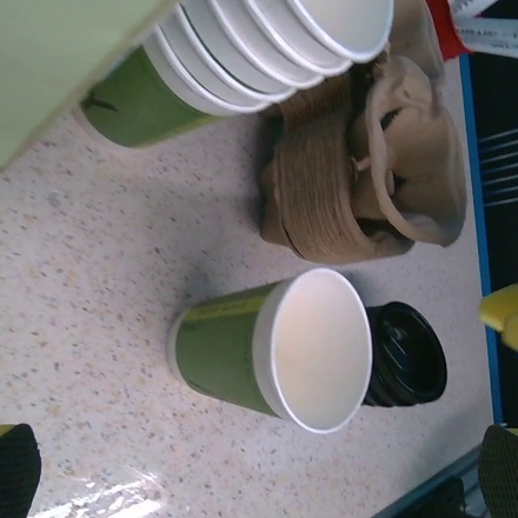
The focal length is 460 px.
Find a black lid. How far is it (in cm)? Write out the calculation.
Location: (411, 353)
Edge pixels: (405, 406), (407, 304)
Apparent size = √((407 - 405)² + (406 - 304)²) = 102 px
Actual size ≈ 9.2 cm
Distance from the camera = focal length · actual size / apparent size = 460 · 9.2 / 102 = 41.5 cm
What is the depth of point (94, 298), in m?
0.274
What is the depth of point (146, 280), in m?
0.299
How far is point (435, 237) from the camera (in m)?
0.291
